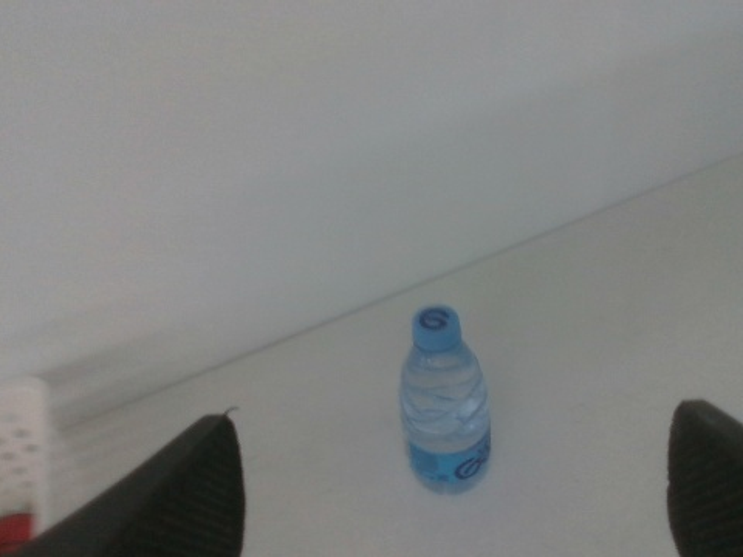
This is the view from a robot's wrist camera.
How wide is the bottle at (441,386) from the gripper's point of view? Use a full sentence.
Answer: The estimated width of the bottle at (441,386) is 6.0 cm.
